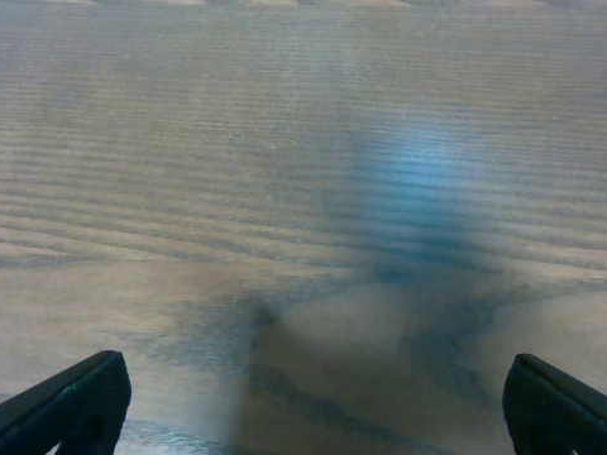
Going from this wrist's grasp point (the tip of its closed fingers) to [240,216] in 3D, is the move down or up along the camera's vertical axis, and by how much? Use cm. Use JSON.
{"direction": "up", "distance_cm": 3.9}

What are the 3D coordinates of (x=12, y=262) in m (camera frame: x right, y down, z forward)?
(-0.142, 0.017, 0.202)

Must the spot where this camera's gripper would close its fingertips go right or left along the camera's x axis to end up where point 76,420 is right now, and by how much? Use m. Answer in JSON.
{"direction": "left", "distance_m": 0.044}

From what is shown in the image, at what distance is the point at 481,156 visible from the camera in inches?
8.21

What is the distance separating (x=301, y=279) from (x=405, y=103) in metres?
0.116

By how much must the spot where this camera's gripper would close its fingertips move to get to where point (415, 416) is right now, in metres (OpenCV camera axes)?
(0.043, 0.041, 0.065)

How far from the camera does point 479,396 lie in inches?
6.35

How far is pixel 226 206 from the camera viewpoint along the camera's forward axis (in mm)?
206

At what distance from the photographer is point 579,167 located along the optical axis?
0.662 ft

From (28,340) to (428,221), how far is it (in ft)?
0.625

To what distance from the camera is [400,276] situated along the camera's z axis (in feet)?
0.606

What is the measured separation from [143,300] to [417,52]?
204 mm

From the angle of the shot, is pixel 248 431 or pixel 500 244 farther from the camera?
pixel 500 244

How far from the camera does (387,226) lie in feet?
0.642

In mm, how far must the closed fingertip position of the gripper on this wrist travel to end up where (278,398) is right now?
81

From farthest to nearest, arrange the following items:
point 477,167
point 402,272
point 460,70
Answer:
point 460,70 > point 477,167 > point 402,272

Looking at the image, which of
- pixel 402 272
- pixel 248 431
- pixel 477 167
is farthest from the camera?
pixel 477 167

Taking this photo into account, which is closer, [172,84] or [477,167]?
[477,167]

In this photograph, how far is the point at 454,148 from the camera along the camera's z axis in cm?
21.2

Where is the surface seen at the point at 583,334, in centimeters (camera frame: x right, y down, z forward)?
(11.8, 4.5, 16.8)

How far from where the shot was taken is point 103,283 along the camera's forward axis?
7.63 inches

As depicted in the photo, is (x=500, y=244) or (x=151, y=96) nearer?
(x=500, y=244)

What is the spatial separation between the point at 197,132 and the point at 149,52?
7.4cm

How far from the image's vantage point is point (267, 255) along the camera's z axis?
0.636ft

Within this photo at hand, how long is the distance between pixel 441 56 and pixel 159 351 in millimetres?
220

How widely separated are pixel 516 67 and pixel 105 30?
0.843ft

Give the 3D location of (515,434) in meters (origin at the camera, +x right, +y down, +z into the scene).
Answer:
(0.047, 0.046, 0.090)
